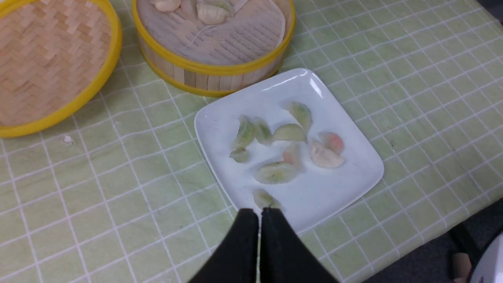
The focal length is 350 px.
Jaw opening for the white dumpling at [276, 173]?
About 1.3 in, judging by the image.
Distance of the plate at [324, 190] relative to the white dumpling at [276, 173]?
I'd say 3.0 in.
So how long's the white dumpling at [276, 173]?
My estimate is 2.6 in.
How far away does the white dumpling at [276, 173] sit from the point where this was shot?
The camera is 20.0 in from the white dumpling at [276, 173].
